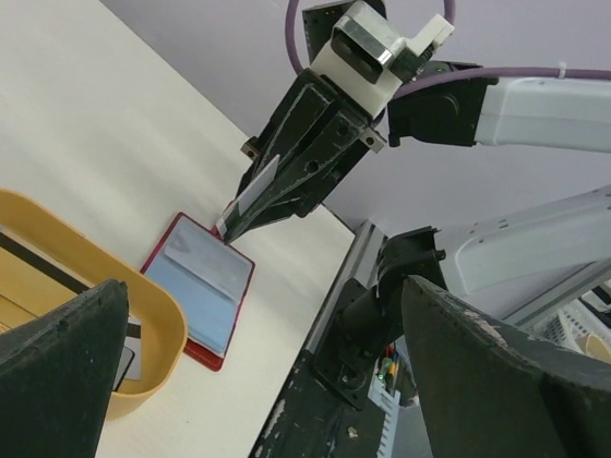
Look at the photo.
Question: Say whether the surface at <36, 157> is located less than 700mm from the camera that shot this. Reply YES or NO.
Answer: YES

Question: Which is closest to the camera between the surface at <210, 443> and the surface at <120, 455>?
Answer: the surface at <120, 455>

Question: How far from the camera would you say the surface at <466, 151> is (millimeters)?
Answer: Somewhere near 745mm.

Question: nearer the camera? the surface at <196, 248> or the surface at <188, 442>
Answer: Pretty sure it's the surface at <188, 442>.

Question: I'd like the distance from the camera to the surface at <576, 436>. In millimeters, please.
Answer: It's about 67mm away.

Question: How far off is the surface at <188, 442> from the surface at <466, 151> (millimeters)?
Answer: It comes to 592mm.

